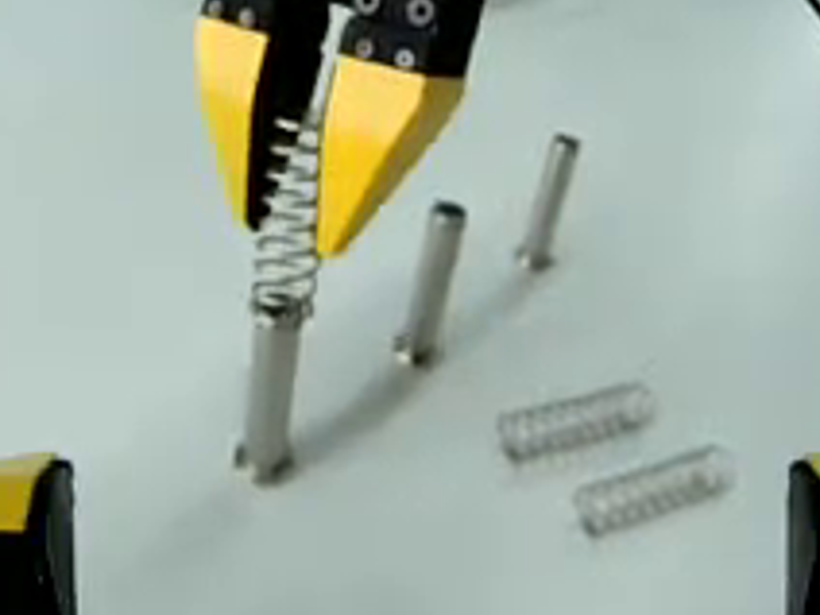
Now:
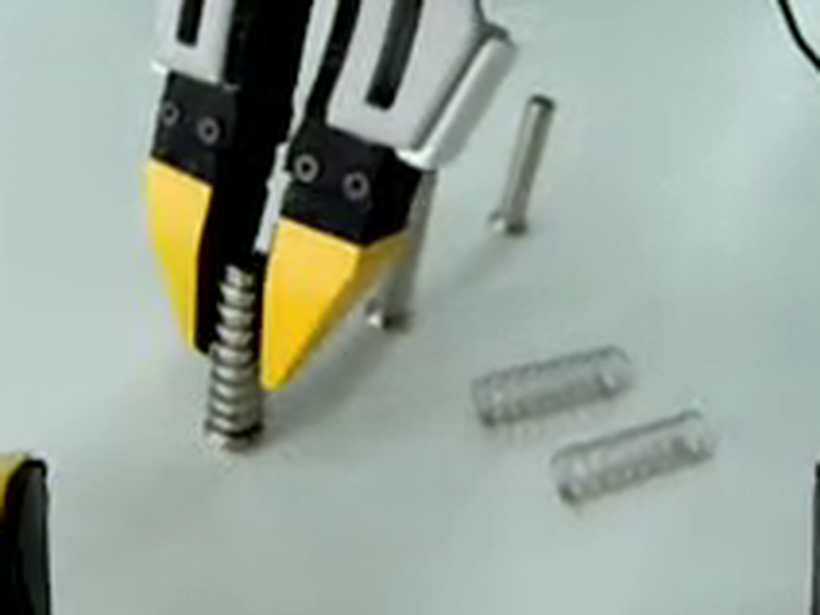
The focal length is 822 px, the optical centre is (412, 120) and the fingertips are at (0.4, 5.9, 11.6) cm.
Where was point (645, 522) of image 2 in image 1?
[664, 555]
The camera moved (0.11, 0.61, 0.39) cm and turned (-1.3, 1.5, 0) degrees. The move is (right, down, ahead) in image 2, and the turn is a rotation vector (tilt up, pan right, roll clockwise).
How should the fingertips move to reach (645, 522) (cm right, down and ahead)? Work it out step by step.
Same point in image 1: (664, 555)
Lens distortion: too large to triangulate
Depth by eye ≈ 20.4 cm
Right of the camera ≈ 6.5 cm
Down from the camera ≈ 11.3 cm
Offset = (right, down, depth) − fingertips = (6.5, 11.3, 20.4) − (0.4, 5.9, 11.6) = (6.1, 5.4, 8.8) cm
Between the fingers? no
